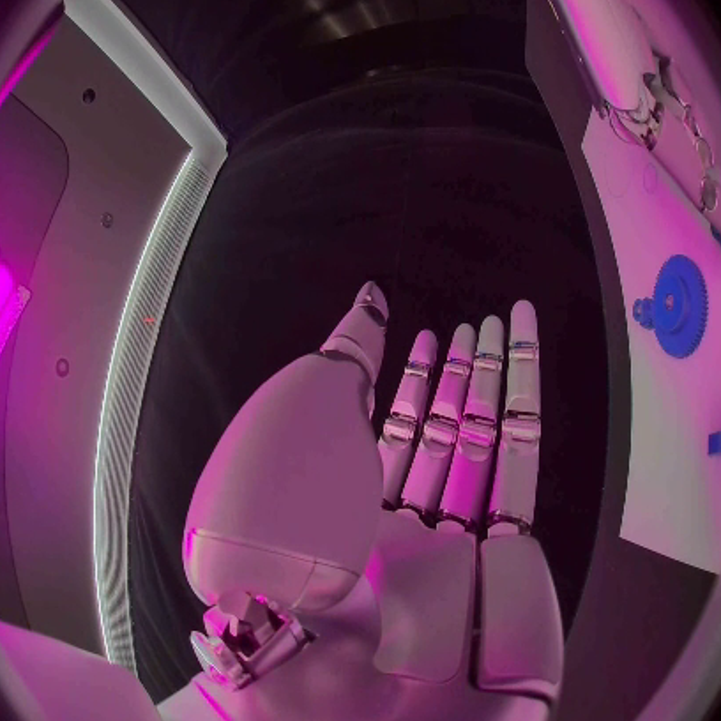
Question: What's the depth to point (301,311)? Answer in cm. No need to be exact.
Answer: Approximately 59 centimetres.

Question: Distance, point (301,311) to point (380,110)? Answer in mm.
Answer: Estimated: 678 millimetres.

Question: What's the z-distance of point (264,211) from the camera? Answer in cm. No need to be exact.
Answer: The camera is 78 centimetres from point (264,211).

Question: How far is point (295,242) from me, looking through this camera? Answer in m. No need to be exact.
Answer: I'd say 0.66 metres.

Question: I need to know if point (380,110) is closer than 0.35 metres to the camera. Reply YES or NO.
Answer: NO.

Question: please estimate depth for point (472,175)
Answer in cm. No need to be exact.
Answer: Roughly 52 centimetres from the viewpoint.

